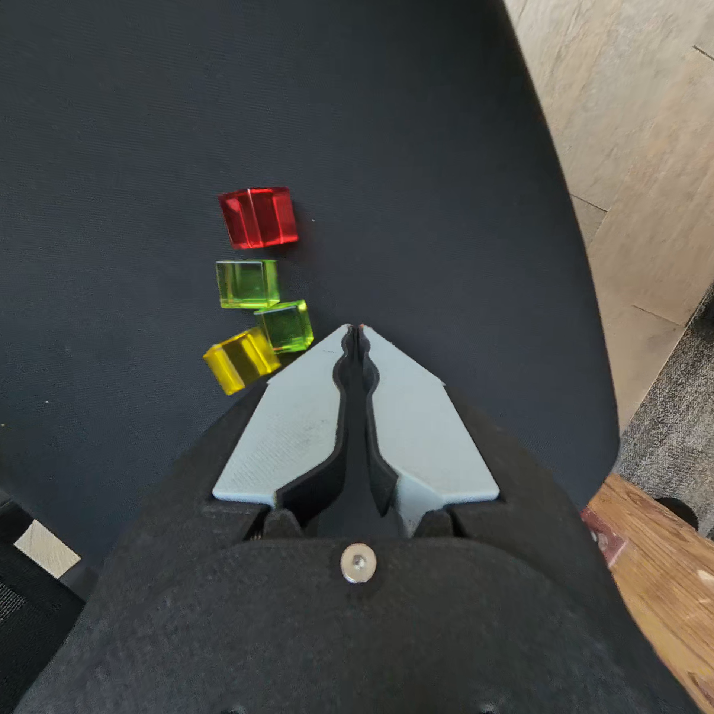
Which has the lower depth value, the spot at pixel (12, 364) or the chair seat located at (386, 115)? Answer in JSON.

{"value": "chair seat located at (386, 115)"}

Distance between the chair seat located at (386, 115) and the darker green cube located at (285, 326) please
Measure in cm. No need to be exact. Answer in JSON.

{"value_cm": 12}

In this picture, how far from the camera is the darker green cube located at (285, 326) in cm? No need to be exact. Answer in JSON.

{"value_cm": 16}

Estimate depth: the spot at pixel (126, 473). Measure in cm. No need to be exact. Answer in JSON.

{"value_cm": 22}

